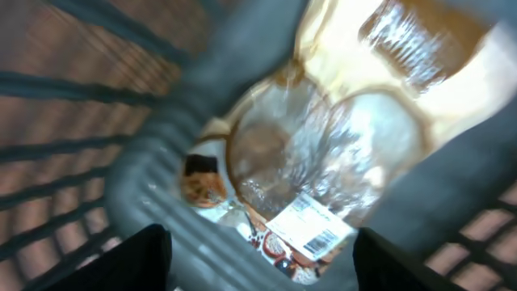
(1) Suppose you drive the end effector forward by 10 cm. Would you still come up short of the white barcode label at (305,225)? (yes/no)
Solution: no
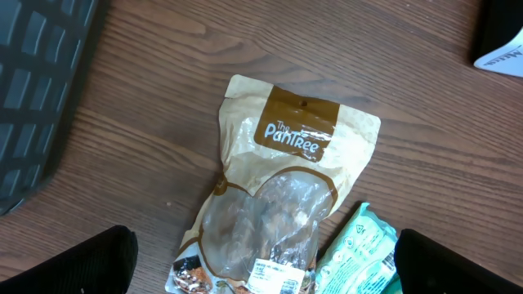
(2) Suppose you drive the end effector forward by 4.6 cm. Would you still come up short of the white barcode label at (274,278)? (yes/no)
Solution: yes
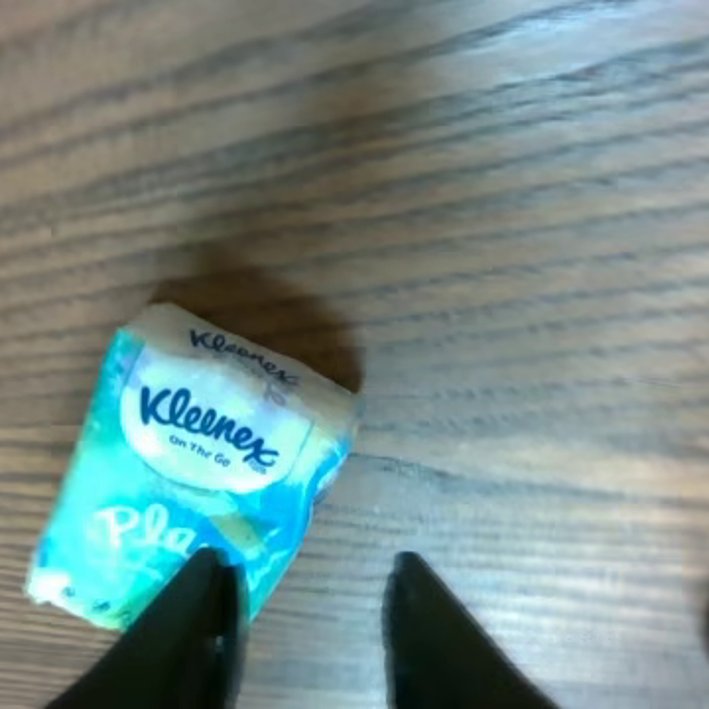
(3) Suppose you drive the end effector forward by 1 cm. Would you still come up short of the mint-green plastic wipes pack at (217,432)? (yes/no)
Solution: yes
